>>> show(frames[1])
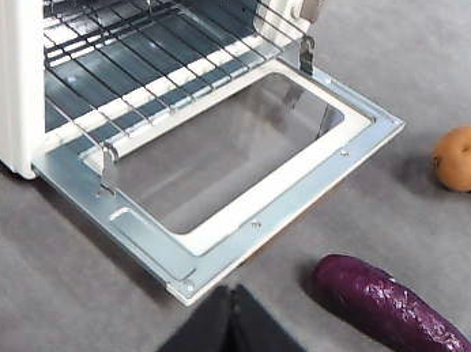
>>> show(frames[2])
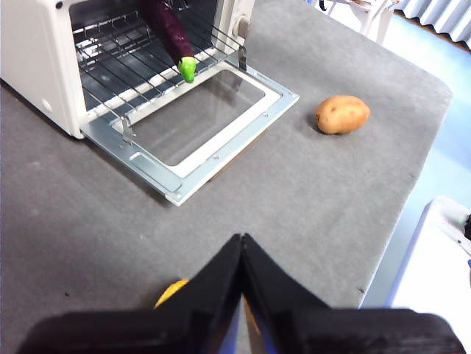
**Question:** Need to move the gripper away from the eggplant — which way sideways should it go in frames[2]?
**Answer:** right

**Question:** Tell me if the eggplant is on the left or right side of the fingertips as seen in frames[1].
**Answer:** right

